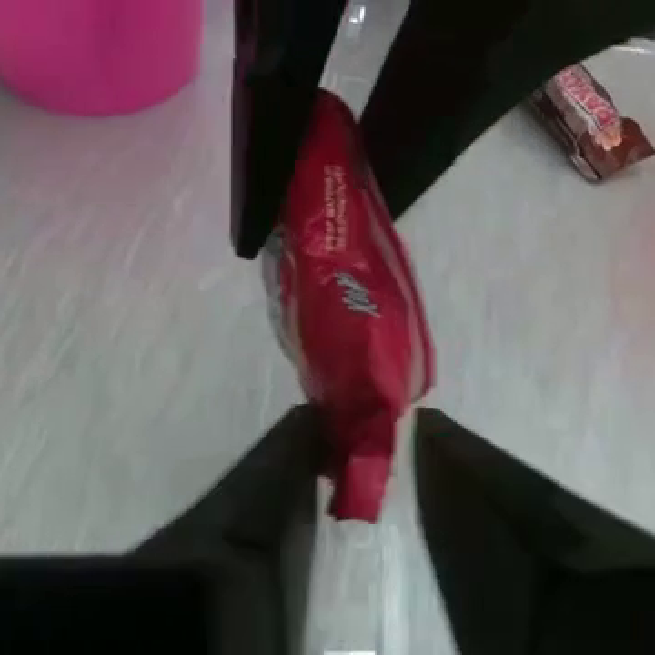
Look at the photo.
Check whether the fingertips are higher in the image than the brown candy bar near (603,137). no
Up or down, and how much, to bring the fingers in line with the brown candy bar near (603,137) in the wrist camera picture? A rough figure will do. 4 cm up
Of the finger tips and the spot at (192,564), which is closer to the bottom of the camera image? the spot at (192,564)
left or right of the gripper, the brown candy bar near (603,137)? right
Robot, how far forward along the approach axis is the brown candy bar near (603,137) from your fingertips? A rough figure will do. 23 cm
